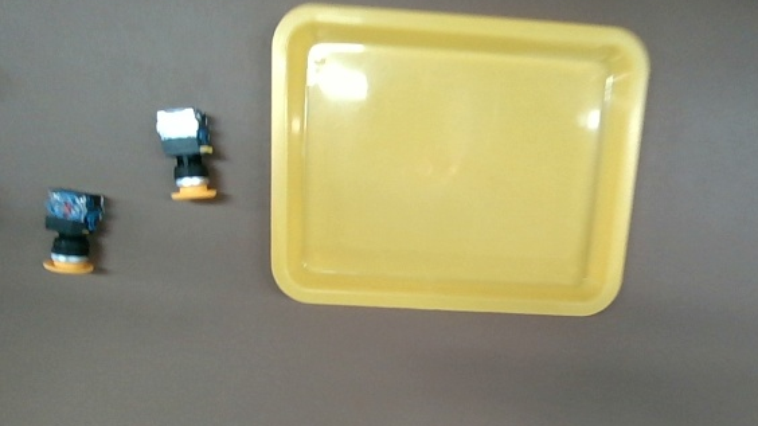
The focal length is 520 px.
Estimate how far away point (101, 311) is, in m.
0.517
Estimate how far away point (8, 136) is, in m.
0.484
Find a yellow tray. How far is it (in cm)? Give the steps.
Location: (457, 155)
Edges: (271, 151), (636, 175)
Apparent span = sqrt((636 - 271)^2 + (175 - 151)^2) = 366 px
Real span ≈ 33.9 cm
Depth = focal length * real span / apparent span = 520 * 33.9 / 366 = 48.2 cm
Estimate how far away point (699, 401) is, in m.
0.553
